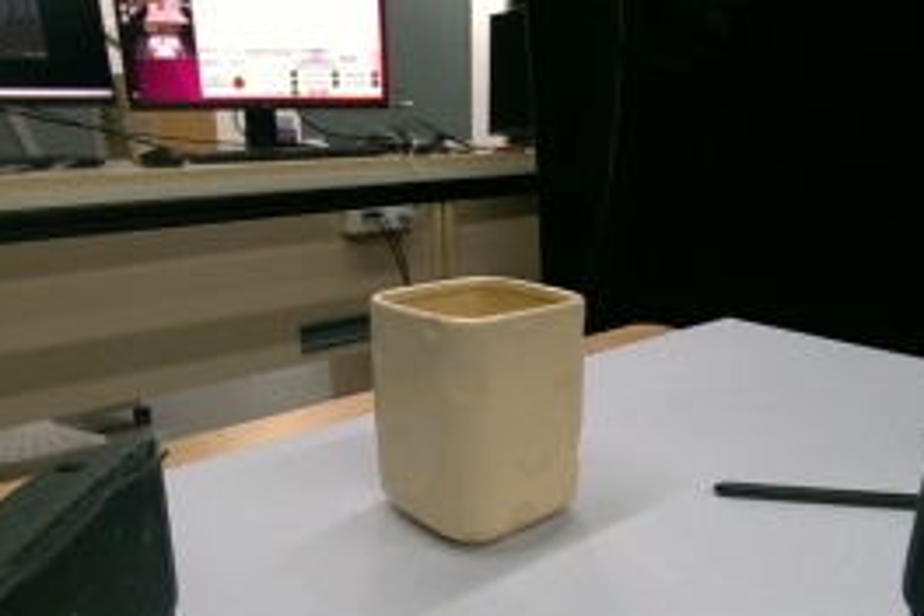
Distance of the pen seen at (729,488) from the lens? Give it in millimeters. approx. 400 mm
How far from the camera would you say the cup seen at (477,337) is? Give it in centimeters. approx. 31.3 cm
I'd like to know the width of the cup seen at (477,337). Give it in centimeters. approx. 9.6 cm
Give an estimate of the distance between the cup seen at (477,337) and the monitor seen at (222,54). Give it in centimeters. approx. 167.8 cm
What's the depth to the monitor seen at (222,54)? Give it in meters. approx. 1.698 m
